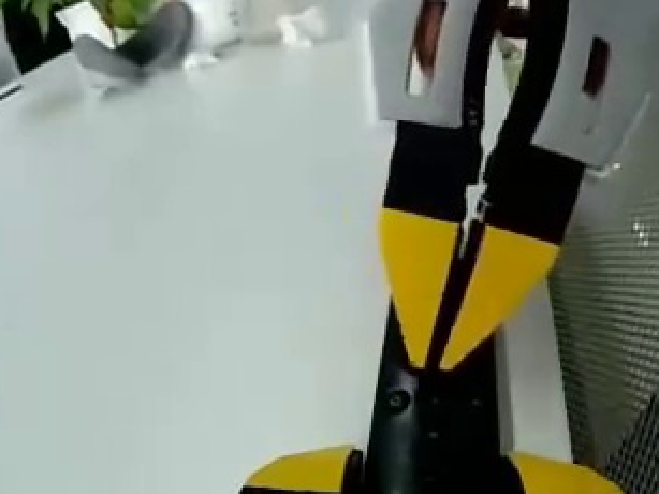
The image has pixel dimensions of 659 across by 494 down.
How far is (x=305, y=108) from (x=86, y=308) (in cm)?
23.8

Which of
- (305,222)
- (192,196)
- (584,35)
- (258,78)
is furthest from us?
(258,78)

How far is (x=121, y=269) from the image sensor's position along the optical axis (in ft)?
0.745

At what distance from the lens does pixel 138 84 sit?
0.523 metres

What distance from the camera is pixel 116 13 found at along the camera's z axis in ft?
1.732

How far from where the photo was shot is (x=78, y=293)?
0.216m

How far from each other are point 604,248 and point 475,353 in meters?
0.108

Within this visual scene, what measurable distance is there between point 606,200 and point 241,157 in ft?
0.757

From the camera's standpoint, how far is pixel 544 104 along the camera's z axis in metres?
0.091

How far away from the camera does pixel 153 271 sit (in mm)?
222

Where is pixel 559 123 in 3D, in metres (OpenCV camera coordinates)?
(0.051, -0.028, 0.090)

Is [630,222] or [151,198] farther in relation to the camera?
[151,198]

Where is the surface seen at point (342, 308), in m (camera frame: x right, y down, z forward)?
(0.005, 0.025, 0.185)

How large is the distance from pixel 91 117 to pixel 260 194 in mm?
325

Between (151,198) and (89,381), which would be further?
(151,198)

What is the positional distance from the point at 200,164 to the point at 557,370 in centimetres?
26.0

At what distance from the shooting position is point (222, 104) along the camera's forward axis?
0.405m

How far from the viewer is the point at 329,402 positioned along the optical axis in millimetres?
151

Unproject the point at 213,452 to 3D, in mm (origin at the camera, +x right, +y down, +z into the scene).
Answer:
(-43, 68, 141)

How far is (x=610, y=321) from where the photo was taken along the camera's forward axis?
0.166m

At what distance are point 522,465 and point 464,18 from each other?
105 millimetres

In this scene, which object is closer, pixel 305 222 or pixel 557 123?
pixel 557 123

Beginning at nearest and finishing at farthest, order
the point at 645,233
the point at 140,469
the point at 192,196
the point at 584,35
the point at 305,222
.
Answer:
the point at 584,35 → the point at 140,469 → the point at 645,233 → the point at 305,222 → the point at 192,196
